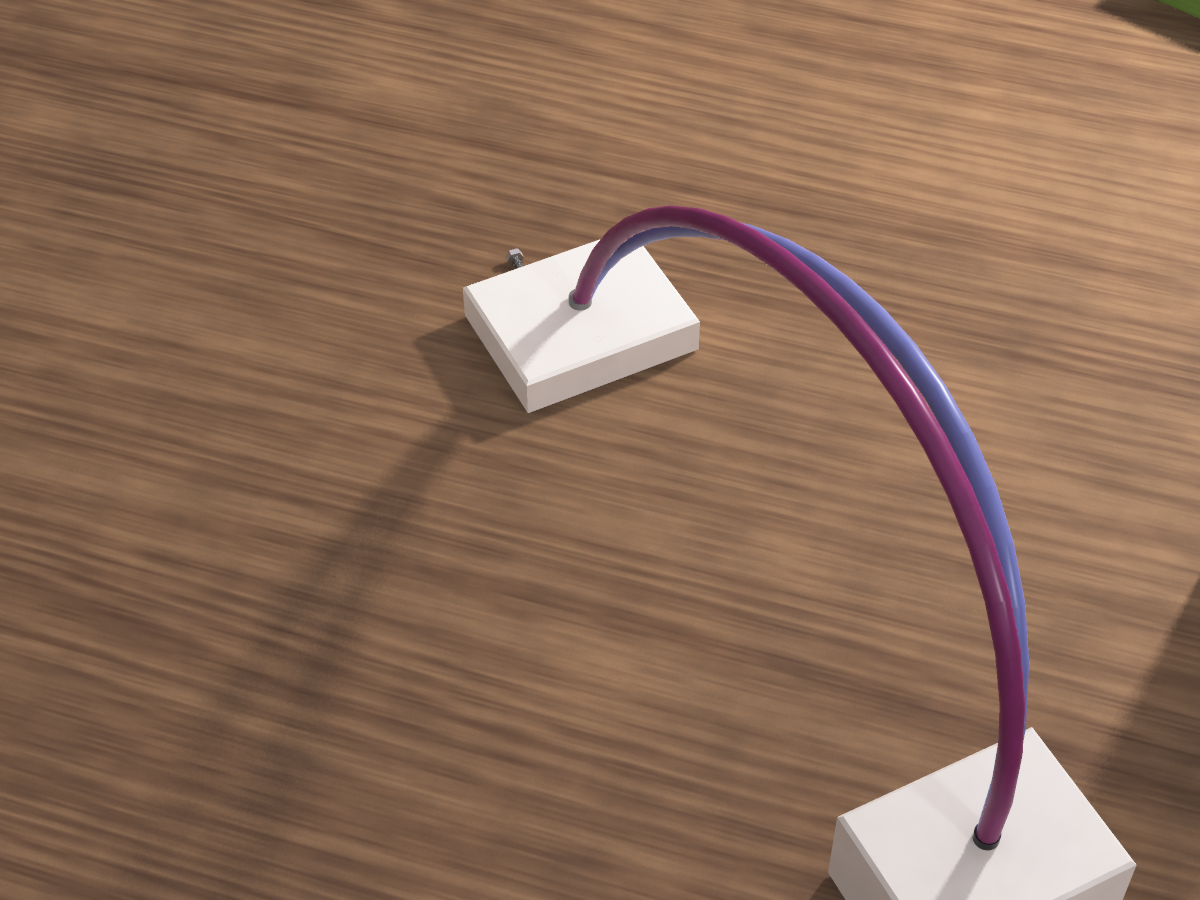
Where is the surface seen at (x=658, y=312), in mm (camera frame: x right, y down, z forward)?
(34, -80, 1164)

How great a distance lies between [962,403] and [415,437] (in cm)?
31.4

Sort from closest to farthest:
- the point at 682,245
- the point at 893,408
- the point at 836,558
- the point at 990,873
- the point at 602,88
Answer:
the point at 990,873, the point at 836,558, the point at 893,408, the point at 682,245, the point at 602,88

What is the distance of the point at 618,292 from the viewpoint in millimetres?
1175

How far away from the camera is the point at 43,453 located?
1132 millimetres

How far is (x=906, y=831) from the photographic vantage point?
2.982 feet

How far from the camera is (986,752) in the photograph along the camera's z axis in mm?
936

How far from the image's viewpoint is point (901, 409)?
2.697 ft

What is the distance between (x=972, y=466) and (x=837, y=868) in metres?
0.227

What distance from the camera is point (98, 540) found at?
1.092m

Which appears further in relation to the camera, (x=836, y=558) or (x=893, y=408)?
(x=893, y=408)

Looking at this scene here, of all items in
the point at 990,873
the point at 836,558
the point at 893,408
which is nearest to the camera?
the point at 990,873

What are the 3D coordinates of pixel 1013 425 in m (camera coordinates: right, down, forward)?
(0.236, -0.014, 1.142)

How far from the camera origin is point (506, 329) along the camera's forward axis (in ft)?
3.793

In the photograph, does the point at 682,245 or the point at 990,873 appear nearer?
the point at 990,873

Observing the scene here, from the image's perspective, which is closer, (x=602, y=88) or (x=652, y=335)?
(x=652, y=335)

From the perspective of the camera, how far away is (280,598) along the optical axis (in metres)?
1.065

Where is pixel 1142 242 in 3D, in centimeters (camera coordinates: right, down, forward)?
(33.5, -12.8, 123.9)

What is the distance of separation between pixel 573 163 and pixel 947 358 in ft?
0.921

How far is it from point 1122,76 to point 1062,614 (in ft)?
1.495

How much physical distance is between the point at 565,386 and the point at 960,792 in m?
0.350

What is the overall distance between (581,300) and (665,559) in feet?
0.561

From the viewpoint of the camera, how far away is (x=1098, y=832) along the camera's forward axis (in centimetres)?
90.8
